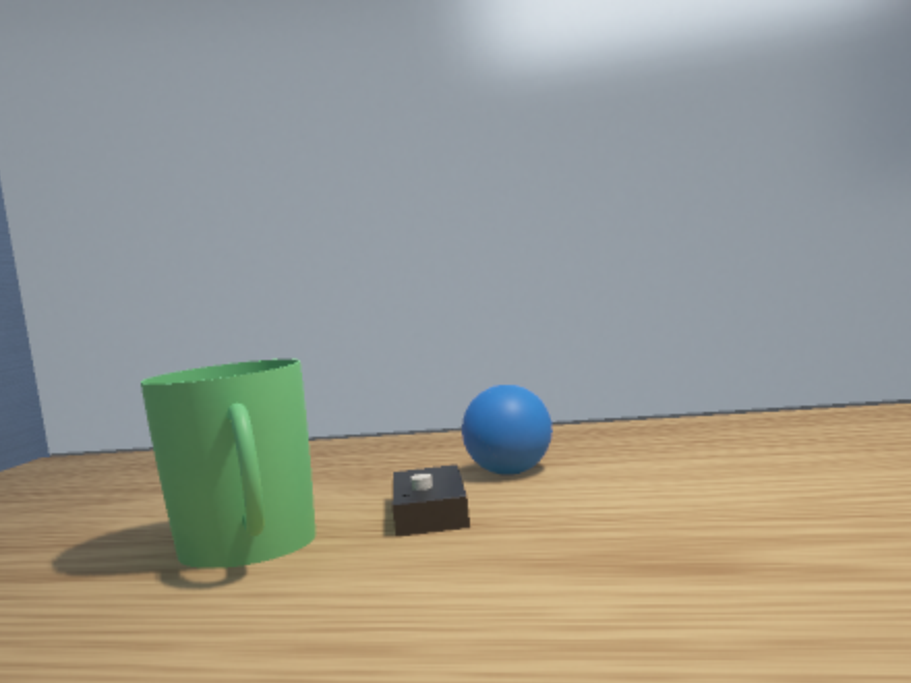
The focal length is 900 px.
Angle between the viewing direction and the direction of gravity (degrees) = 85
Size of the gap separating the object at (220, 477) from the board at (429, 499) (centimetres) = 4.8
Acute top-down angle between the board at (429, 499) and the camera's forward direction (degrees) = 3
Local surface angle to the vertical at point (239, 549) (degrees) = 4
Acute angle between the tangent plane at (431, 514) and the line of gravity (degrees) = 0
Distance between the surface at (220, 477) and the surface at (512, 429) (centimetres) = 20.9
